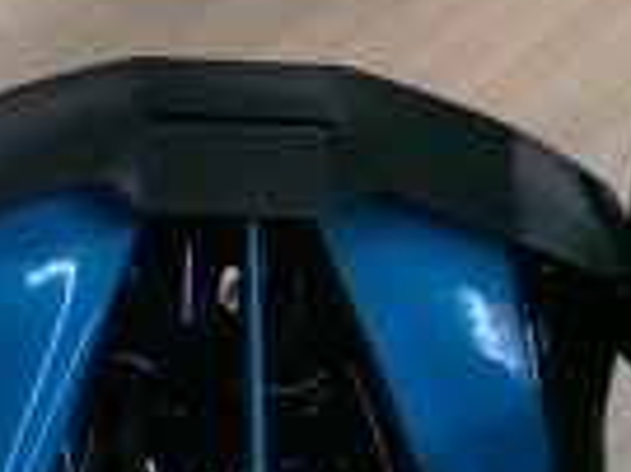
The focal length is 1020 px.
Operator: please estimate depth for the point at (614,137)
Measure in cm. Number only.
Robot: 13.7
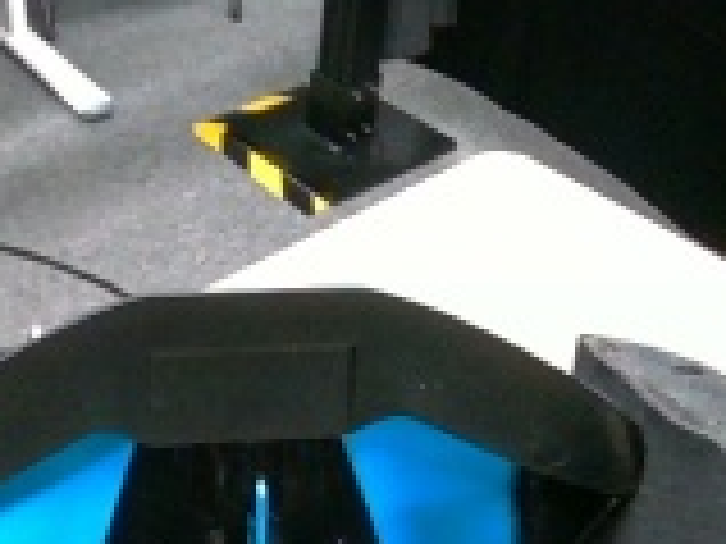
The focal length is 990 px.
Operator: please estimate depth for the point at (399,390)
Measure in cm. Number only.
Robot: 7.9
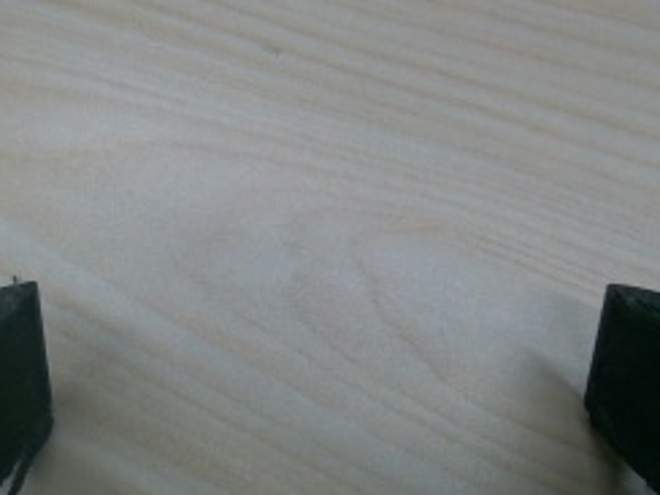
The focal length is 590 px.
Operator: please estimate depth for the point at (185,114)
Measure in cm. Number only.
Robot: 12.7
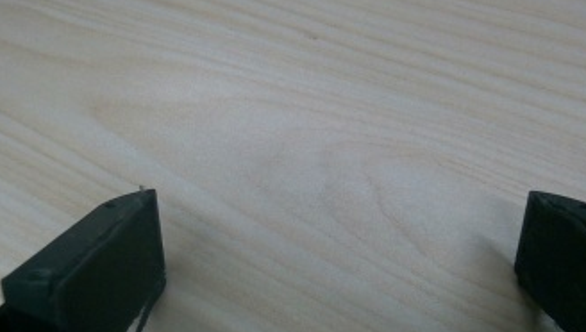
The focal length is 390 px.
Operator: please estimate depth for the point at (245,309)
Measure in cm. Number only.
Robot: 9.5
